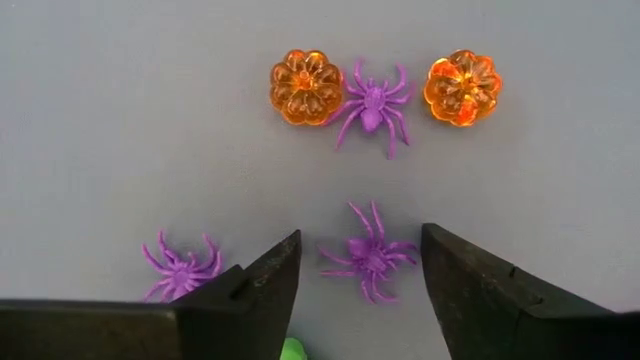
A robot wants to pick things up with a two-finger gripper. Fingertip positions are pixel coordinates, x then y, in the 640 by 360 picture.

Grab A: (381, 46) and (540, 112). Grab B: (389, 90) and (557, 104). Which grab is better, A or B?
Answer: A

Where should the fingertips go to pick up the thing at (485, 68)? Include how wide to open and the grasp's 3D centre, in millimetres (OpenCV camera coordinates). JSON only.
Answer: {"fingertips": [[420, 30], [493, 151]], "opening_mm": 46, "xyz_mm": [43, -30, 104]}

